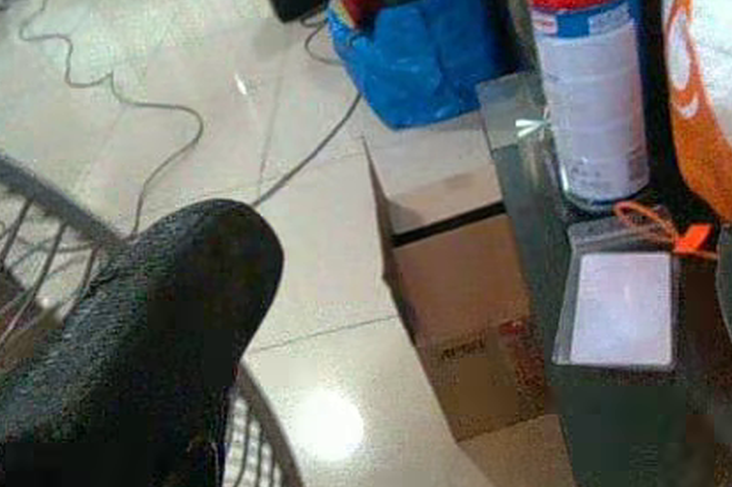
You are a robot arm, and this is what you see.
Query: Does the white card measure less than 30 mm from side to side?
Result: nope
